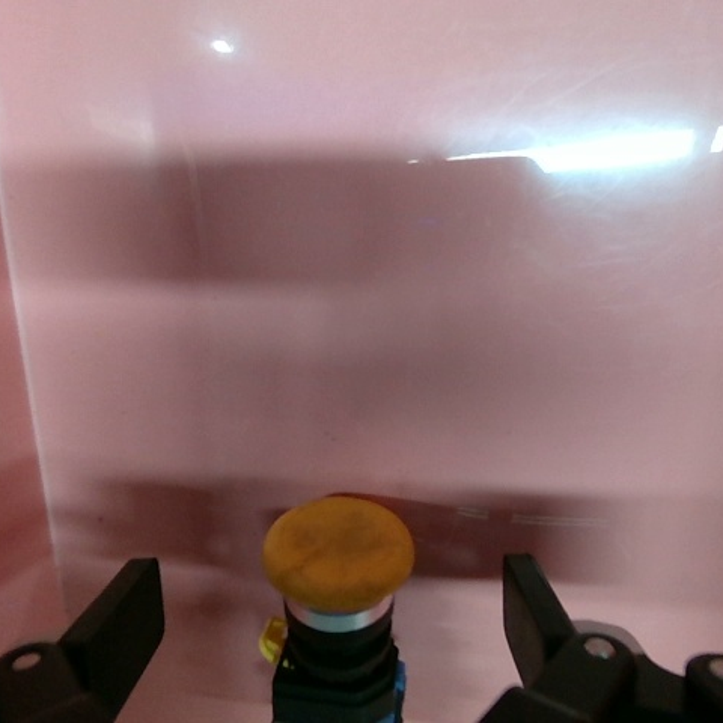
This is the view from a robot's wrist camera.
Operator: You're looking through the wrist camera. How would you move to aim straight at the orange cap seen at (336,553), in centimetres?
Robot: Right 0.1 cm, up 1.3 cm.
Operator: What depth would a depth sensor at the camera report for the orange cap seen at (336,553), in centimetres?
Robot: Approx. 14.8 cm.
